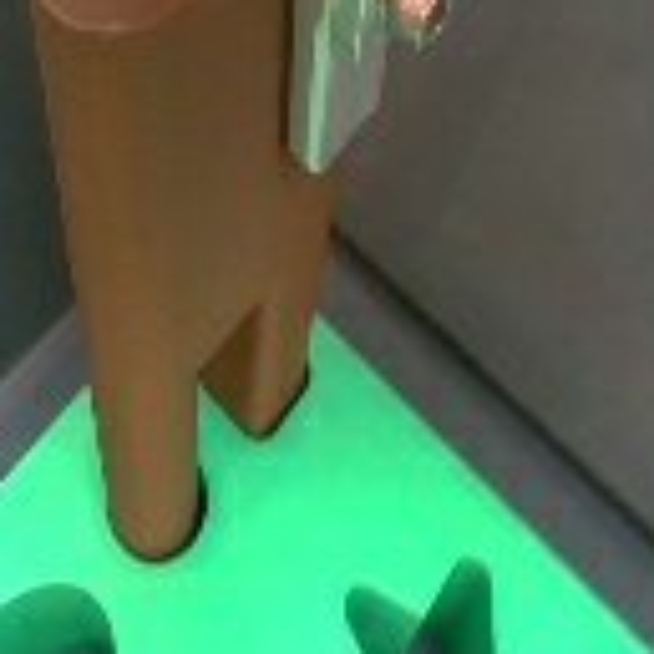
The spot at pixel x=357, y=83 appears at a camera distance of 13 cm.
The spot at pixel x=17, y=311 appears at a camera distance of 27 cm.
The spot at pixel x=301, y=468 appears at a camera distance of 22 cm.
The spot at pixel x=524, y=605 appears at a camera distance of 22 cm.
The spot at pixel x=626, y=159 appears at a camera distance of 27 cm.
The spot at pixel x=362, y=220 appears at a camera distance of 31 cm.
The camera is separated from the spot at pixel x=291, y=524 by 22 cm.
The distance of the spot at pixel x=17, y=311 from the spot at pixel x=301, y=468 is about 12 cm.
